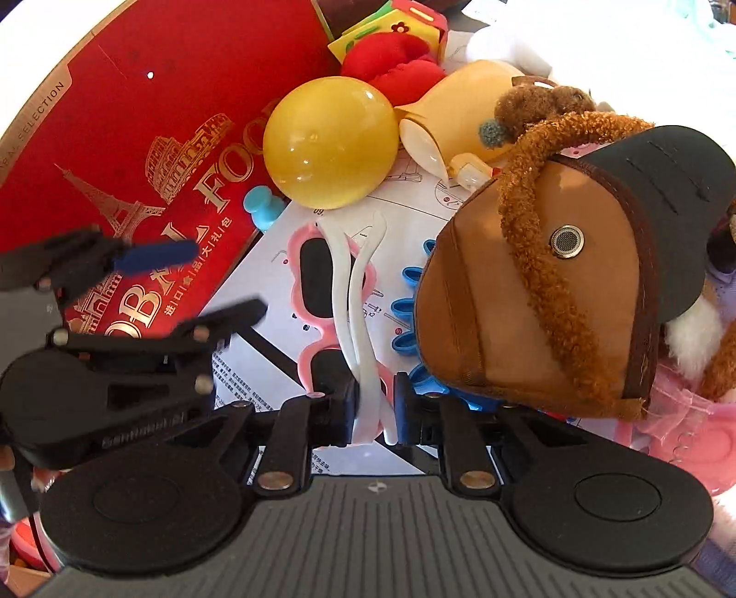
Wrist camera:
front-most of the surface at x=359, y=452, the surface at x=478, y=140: the surface at x=359, y=452
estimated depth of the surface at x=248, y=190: 283 mm
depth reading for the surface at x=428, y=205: 224 mm
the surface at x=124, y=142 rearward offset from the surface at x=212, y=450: 109 mm
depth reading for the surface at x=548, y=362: 101 mm
